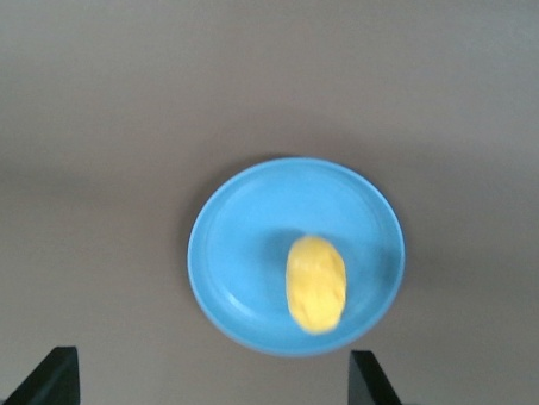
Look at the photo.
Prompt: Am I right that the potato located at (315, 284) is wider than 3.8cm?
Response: Yes.

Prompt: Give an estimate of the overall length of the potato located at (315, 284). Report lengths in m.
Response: 0.089m.

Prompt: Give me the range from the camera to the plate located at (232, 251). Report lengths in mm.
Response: 435mm.

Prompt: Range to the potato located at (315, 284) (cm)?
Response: 38.9cm.

